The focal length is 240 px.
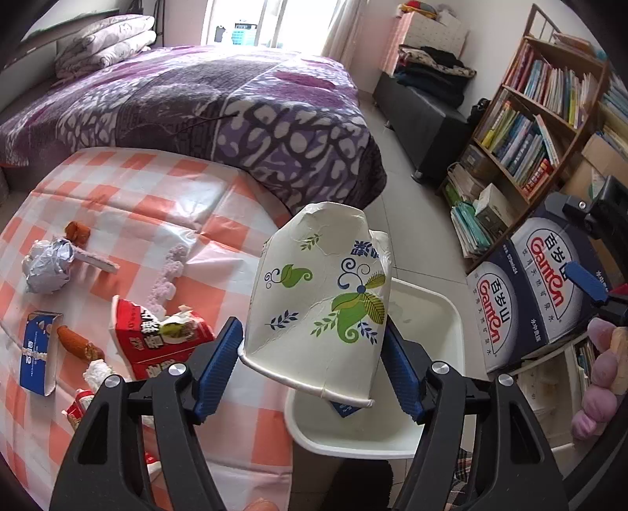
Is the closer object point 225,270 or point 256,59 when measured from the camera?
point 225,270

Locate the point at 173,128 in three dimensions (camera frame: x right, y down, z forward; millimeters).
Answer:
(-262, -254, 361)

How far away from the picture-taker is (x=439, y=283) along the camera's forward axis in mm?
705

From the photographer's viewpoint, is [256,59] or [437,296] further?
[256,59]

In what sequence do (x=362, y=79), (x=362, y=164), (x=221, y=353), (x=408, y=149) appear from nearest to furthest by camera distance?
(x=221, y=353) < (x=362, y=164) < (x=408, y=149) < (x=362, y=79)

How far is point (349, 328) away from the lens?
0.300 ft

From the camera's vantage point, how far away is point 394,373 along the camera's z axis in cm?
8.5

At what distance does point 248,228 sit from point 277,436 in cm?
25.5

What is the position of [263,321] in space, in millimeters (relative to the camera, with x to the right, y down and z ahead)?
(-19, 26, 99)

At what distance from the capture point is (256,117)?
37.1 cm

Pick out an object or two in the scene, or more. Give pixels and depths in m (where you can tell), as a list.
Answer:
- foil ball [49,267]
- orange checked table [157,188]: 0.301 m
- white bin [444,314]: 0.316 m
- blue box [37,353]
- purple cover [220,103]: 0.358 m
- red carton [157,339]: 0.150 m

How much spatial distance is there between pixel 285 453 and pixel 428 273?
70.0 cm

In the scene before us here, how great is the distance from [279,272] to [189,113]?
43.2cm

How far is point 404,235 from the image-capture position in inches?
31.51

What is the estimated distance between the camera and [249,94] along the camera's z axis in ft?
1.262

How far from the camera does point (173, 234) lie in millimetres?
261

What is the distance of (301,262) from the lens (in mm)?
106

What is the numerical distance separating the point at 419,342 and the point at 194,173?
18.28 inches
